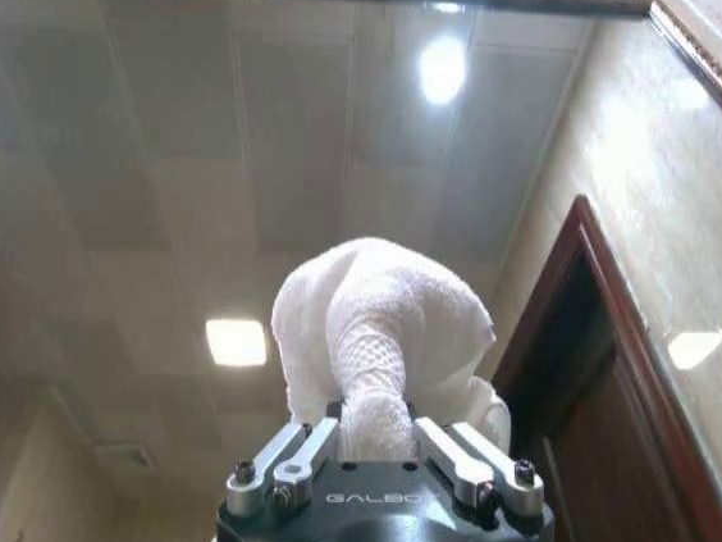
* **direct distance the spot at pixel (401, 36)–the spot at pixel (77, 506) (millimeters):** 2107
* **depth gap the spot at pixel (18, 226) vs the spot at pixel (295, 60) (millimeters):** 211
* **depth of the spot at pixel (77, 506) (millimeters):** 1904
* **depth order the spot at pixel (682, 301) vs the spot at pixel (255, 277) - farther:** spot at pixel (255, 277)
